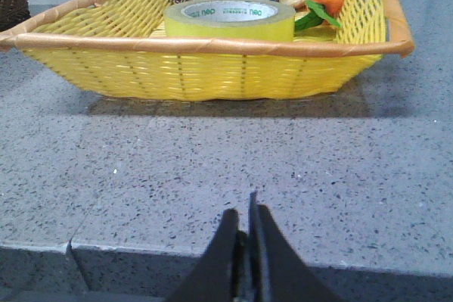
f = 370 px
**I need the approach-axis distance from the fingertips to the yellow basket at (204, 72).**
17.7 cm

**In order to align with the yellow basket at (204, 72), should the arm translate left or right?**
left

